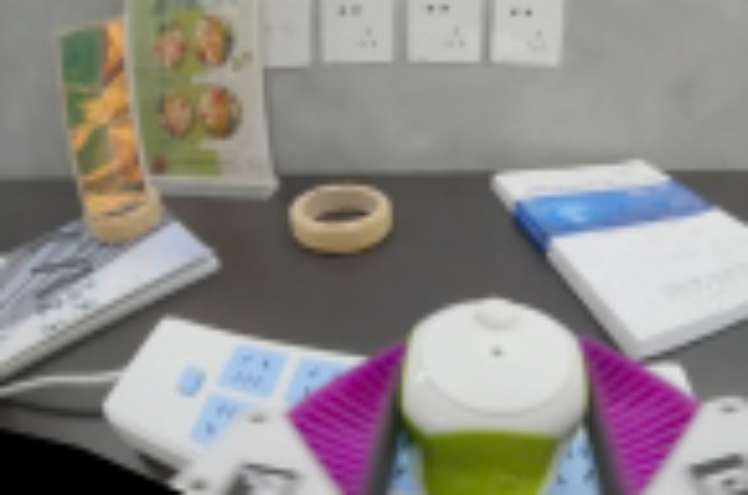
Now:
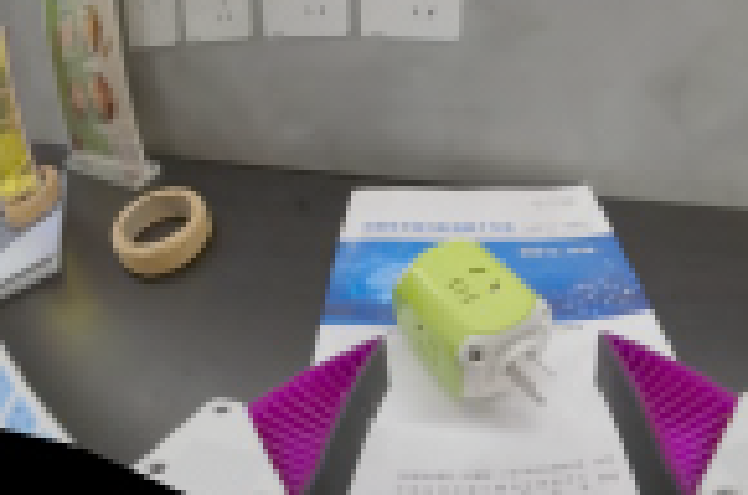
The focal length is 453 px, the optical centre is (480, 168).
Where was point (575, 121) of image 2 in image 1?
[628, 118]
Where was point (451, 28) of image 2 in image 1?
[554, 57]
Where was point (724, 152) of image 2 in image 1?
[715, 131]
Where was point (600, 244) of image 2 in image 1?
[670, 186]
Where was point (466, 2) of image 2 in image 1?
[563, 40]
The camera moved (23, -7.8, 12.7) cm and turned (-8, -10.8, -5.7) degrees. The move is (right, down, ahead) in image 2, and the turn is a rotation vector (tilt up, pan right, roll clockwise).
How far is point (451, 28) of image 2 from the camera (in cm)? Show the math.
Match in image 1: (554, 57)
Lens distortion: small
Without the rotation = (554, 57) rotated by (8, 10.8, 5.7) degrees = (667, -8)
Disparity in x = 667 - 451 = 216 px
Pixels from centre = 667 - 480 = 187 px
Depth = (focal length * move right - pixels from centre * move ahead) / disparity = (453 * 23 - 187 * 12.7) / 216 = (10419 - 2374.9) / 216 = 8044.1 / 216 = 37.2 cm
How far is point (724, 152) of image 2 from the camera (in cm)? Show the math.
Match in image 1: (715, 131)
Lens distortion: too large to triangulate
Estimated depth ≈ 39.8 cm
